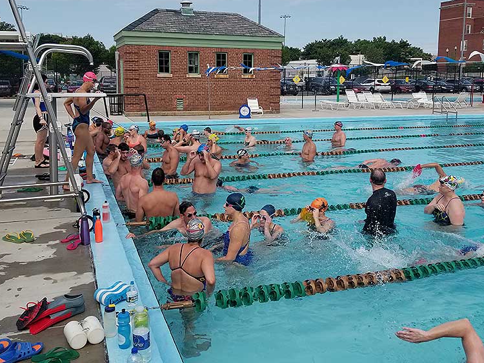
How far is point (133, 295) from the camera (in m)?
3.074
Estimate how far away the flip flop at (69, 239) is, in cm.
455.5
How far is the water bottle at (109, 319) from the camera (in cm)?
299.4
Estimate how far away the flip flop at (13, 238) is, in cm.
450.0
